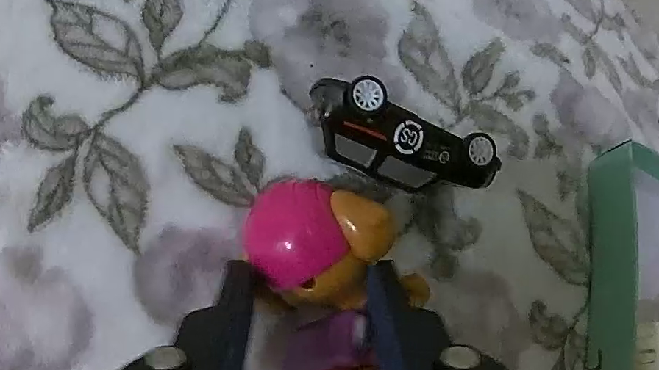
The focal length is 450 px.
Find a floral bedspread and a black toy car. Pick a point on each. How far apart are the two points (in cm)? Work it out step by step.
Floral bedspread: at (28, 33), depth: about 14.9 cm
Black toy car: at (371, 133), depth: about 14.2 cm
Gap across the image: about 13.6 cm
Depth gap = 14.9 - 14.2 = 0.7 cm
Straight-line distance = sqrt(gap across the image^2 + depth gap^2) = sqrt(13.6^2 + 0.7^2) = 13.6 cm
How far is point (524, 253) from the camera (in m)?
0.177
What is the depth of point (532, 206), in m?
0.186
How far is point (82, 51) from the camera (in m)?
0.153
